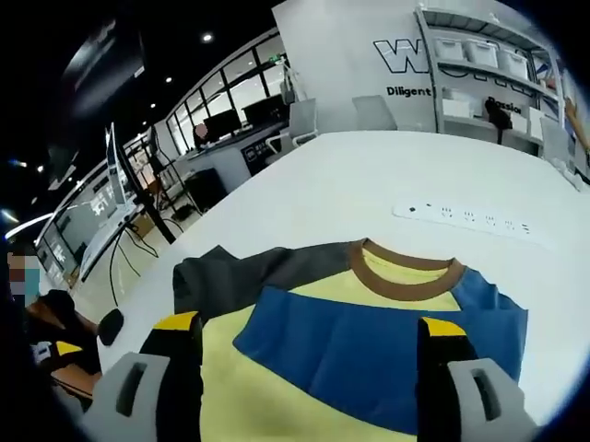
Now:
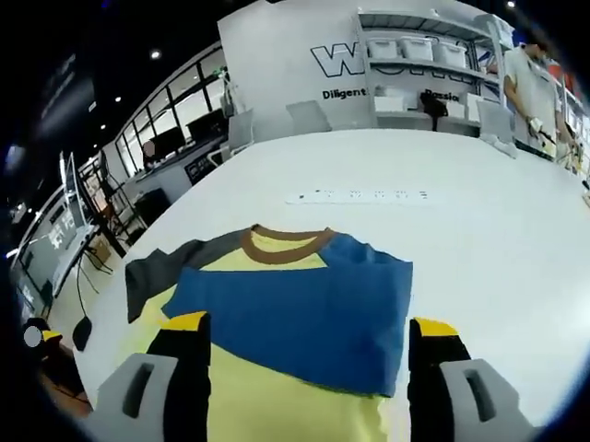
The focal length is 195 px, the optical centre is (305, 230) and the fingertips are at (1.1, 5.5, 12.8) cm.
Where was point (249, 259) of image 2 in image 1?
[365, 288]
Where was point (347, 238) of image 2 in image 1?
[476, 275]
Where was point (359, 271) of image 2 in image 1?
[489, 318]
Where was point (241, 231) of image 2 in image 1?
[344, 244]
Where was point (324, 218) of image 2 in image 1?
[444, 243]
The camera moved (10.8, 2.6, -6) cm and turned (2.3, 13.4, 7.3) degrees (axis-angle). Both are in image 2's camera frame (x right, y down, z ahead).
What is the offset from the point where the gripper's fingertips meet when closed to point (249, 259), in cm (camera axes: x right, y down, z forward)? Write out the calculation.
In image 1: (365, 288)
Lens distortion: too large to triangulate
Depth by eye ≈ 26.5 cm
Right of the camera ≈ -8.0 cm
Down from the camera ≈ 4.1 cm
From the fingertips = (right, down, depth) − fingertips = (-8.0, 4.1, 26.5) − (1.1, 5.5, 12.8) = (-9.1, -1.4, 13.7) cm
Is that point where the fingertips would close? no
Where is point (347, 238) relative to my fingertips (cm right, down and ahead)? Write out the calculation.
In image 1: (476, 275)
Lens distortion: too large to triangulate
Depth by eye ≈ 25.6 cm
Right of the camera = (x − centre x) × depth ÷ focal length = (347 − 305) × 25.6 ÷ 195 = 5.5 cm
Down from the camera = (y − centre y) × depth ÷ focal length = (238 − 230) × 25.6 ÷ 195 = 1.1 cm
From the fingertips = (right, down, depth) − fingertips = (5.5, 1.1, 25.6) − (1.1, 5.5, 12.8) = (4.4, -4.4, 12.8) cm
Is that point where the fingertips would close? no
